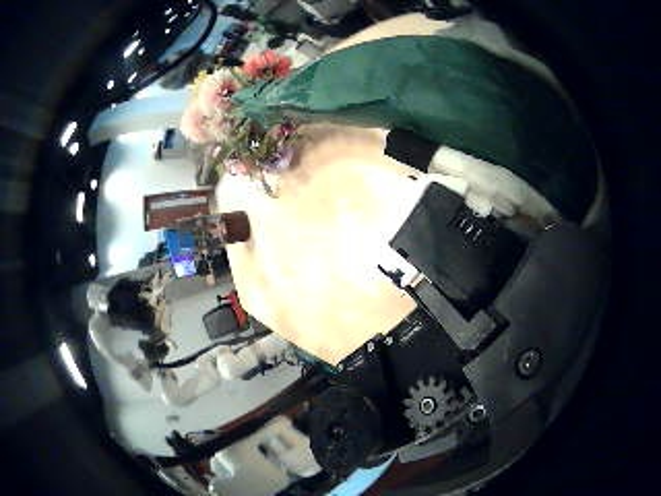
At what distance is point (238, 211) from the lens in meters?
0.516

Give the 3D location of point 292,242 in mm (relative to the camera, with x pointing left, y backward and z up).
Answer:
(80, -364, 4)

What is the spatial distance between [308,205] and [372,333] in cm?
27.4

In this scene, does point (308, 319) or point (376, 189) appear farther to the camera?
point (308, 319)

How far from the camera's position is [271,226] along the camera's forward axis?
415 mm

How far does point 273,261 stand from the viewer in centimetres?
44.4

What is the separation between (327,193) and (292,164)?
125mm

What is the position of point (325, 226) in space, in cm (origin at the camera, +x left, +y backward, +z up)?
(0.1, -28.6, 3.3)

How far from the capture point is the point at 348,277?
273mm

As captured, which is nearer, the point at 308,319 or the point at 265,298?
the point at 308,319

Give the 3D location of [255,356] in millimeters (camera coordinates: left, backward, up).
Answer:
(287, -510, -453)

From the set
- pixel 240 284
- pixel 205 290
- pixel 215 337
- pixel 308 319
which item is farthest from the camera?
pixel 205 290

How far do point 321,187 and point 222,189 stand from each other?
744mm

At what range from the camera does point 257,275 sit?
560 millimetres

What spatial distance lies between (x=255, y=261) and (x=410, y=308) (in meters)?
0.517

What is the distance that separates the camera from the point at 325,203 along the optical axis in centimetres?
27.6

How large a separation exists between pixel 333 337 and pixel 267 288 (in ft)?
0.969

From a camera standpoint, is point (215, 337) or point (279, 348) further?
point (215, 337)

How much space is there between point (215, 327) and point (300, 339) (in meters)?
2.219

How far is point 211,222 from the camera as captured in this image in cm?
43.4

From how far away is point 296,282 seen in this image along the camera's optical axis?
383 mm

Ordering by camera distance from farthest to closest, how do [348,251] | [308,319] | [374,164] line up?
1. [308,319]
2. [348,251]
3. [374,164]

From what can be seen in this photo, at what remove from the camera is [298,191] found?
0.318 metres
